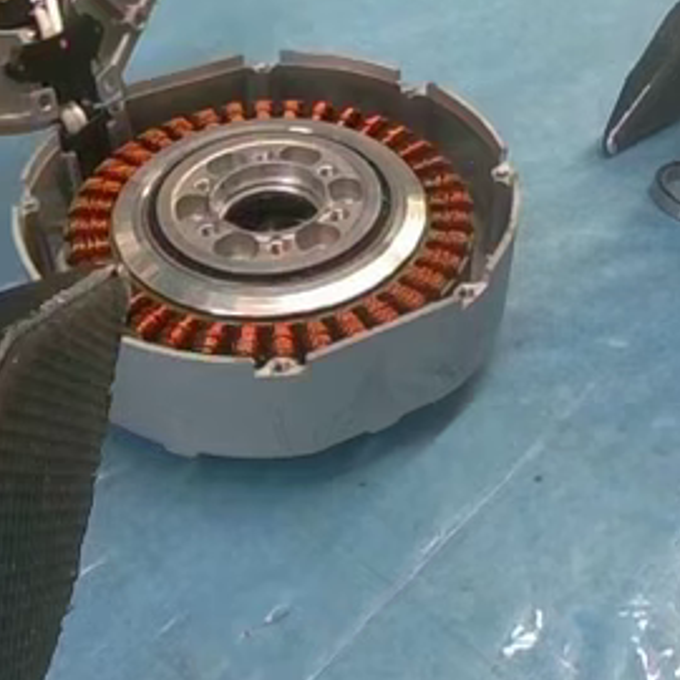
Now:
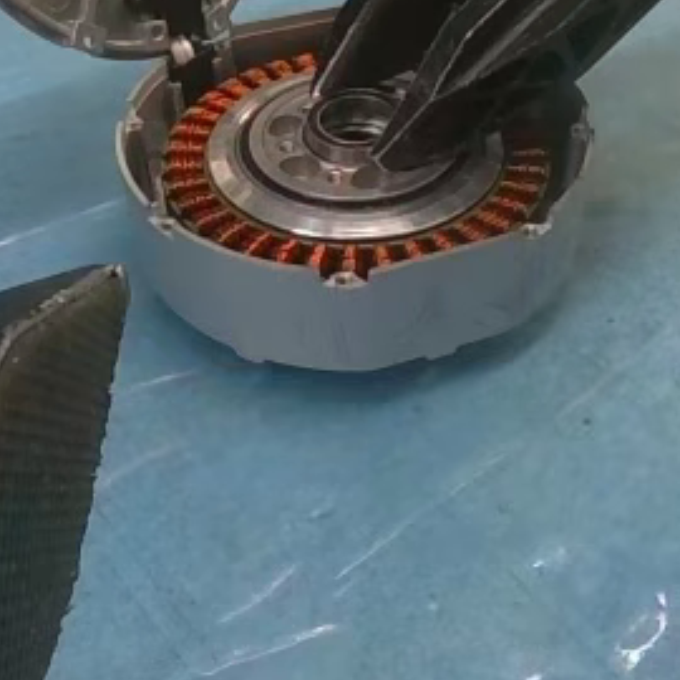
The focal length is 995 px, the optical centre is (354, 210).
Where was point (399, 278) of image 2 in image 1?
[339, 357]
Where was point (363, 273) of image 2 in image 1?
[301, 356]
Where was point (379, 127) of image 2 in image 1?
[295, 187]
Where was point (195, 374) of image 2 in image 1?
[121, 472]
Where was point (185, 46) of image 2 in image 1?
[76, 113]
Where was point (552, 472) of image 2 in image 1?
[510, 539]
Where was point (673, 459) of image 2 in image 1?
[628, 510]
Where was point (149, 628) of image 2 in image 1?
out of view
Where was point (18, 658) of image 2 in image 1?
on the gripper
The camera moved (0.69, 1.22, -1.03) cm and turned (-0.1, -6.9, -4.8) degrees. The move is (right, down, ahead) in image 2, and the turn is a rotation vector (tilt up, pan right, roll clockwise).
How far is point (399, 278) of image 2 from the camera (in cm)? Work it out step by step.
In image 1: (339, 357)
Lens distortion: small
Corrected for the turn = (339, 357) rotated by (0.1, 6.9, 4.8) degrees = (447, 359)
Disparity in y = 359 - 278 = 81 px
Pixels from centre = 359 - 210 = 149 px
Depth = (focal length * move down - pixels from centre * move ahead) / disparity = (995 * 1.22 - 149 * (-1.03)) / 81 = (1213.9 - (-153.47)) / 81 = 1367.37 / 81 = 16.9 cm
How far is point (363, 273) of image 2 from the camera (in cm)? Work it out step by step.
In image 1: (301, 356)
Lens distortion: small
Corrected for the turn = (301, 356) rotated by (0.1, 6.9, 4.8) degrees = (409, 354)
Disparity in y = 354 - 273 = 81 px
Pixels from centre = 354 - 210 = 144 px
Depth = (focal length * move down - pixels from centre * move ahead) / disparity = (995 * 1.22 - 144 * (-1.03)) / 81 = (1213.9 - (-148.32)) / 81 = 1362.22 / 81 = 16.8 cm
